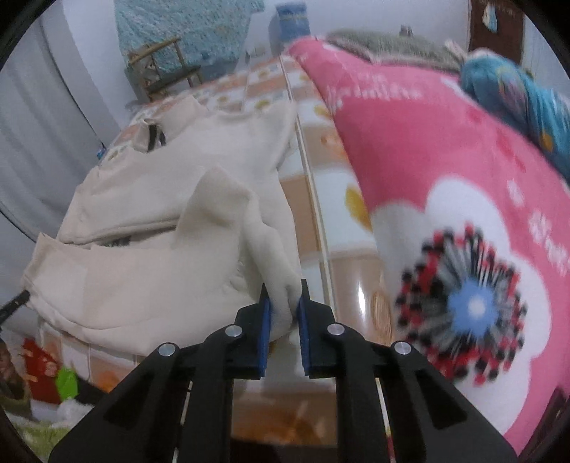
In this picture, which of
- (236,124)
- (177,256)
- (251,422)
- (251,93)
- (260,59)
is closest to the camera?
(251,422)

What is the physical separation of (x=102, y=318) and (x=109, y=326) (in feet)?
0.049

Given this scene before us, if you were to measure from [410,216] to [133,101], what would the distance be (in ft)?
7.682

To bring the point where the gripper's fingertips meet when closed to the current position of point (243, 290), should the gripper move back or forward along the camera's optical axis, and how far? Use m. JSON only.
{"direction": "forward", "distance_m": 0.025}

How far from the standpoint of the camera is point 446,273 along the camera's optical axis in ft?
0.423

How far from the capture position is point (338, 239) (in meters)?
0.175

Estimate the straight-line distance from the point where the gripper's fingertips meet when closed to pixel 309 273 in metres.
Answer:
0.044

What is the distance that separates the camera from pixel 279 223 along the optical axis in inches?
6.68

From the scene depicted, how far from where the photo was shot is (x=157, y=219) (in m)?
0.206

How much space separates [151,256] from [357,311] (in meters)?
0.193

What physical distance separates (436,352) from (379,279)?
7.6 centimetres

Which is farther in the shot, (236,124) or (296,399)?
(236,124)

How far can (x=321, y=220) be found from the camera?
18.9 cm

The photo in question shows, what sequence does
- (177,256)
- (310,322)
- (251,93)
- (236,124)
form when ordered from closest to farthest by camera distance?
(310,322) → (177,256) → (236,124) → (251,93)

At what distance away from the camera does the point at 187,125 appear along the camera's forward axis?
0.337 meters

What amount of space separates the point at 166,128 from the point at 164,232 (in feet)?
0.794

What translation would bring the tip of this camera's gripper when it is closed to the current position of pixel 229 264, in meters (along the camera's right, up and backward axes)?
(-0.042, 0.014, -0.036)

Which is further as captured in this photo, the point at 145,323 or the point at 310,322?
the point at 145,323

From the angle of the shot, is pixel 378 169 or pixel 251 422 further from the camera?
pixel 378 169

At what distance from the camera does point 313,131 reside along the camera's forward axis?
0.267 meters

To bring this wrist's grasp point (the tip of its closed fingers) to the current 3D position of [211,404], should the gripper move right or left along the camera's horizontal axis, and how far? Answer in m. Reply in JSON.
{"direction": "left", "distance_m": 0.020}

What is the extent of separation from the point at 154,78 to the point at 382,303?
2.221 meters

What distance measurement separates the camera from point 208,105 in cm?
42.9

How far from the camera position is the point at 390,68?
1.204 ft

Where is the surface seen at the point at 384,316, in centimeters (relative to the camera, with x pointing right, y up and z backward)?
(7.3, -5.7, -13.7)

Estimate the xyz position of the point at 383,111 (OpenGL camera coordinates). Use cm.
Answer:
(13.8, 16.9, -24.0)

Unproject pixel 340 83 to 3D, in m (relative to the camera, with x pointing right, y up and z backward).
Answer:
(0.106, 0.278, -0.320)
